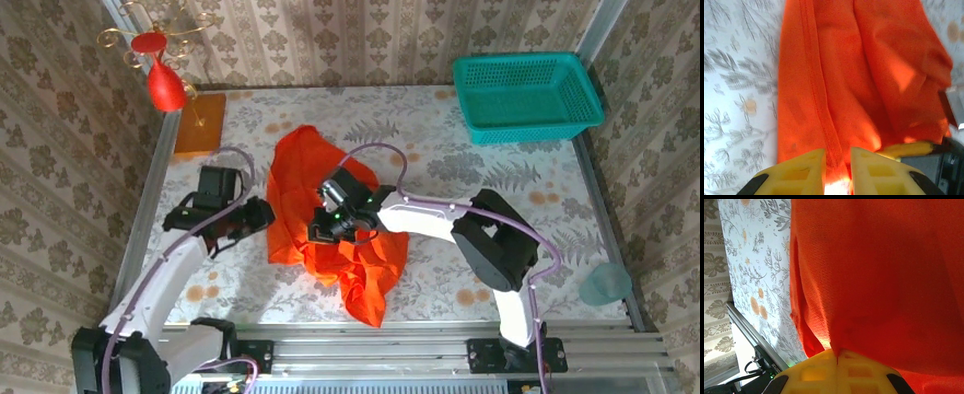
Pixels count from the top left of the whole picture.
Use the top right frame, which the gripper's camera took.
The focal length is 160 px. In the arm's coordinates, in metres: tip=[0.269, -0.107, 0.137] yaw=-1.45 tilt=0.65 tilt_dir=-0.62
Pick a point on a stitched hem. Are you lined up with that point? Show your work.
Stitched hem: pixel (821, 105)
Going straight down, the gripper lands at: (799, 129)
Gap right in the image ≈ 0.023 m
Gap up in the image ≈ 0.026 m
Image right, in the arm's axes = (cos(yaw), sin(yaw)) = (cos(-1.45), sin(-1.45)) = (0.121, -0.993)
Image up, in the arm's axes = (-sin(yaw), cos(yaw)) = (0.993, 0.121)
Move = gap right · image right + gap up · image up = 0.023 · (0.121, -0.993) + 0.026 · (0.993, 0.121) = (0.029, -0.020) m
New position = tip + move = (0.269, -0.107) + (0.029, -0.020) = (0.298, -0.127) m
Distance to move = √(0.029² + (-0.020)²) = 0.035 m
Lined up (within 0.02 m)? 0.035 ≥ 0.02, so no
